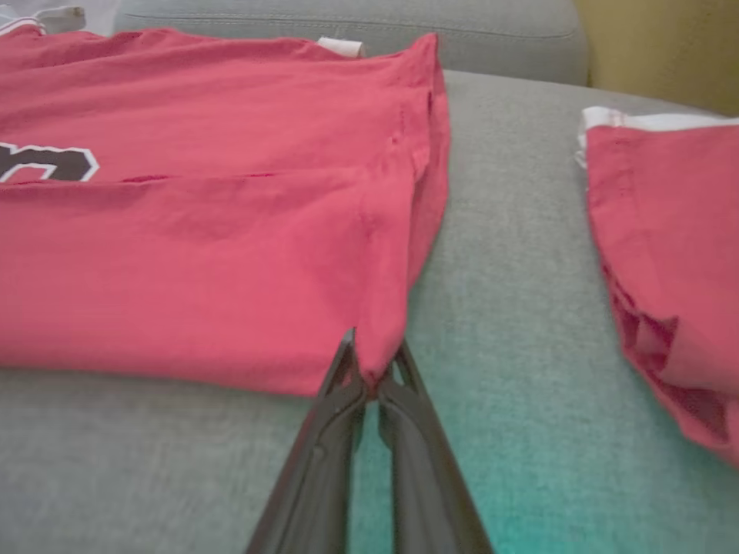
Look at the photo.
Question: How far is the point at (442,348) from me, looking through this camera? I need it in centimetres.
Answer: 11.8 centimetres

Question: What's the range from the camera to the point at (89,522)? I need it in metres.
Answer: 0.085 metres

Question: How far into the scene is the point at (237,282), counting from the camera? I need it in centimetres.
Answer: 12.3 centimetres

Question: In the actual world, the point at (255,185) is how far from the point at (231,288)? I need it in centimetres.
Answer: 4.5 centimetres

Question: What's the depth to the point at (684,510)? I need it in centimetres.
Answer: 9.4 centimetres

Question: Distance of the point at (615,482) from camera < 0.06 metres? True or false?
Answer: false

